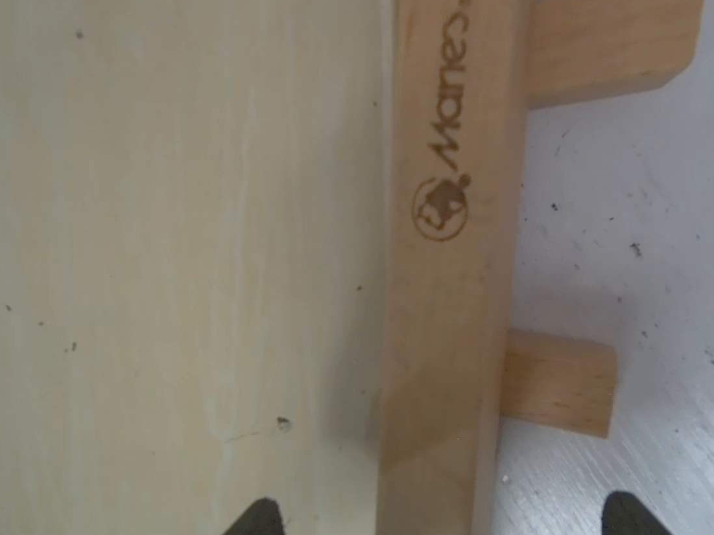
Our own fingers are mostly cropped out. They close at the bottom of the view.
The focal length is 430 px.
What direction, left or right, puts the gripper in line with the board located at (x=75, y=70)? -> left
In the gripper's own coordinates, how far up or down is the board located at (x=75, y=70) from its approach axis (cm)? Use signs: + is down. -> -7.8
Report the distance the board located at (x=75, y=70) lies ahead of the fingertips along the gripper's heading. Measure in cm. -> 10.9
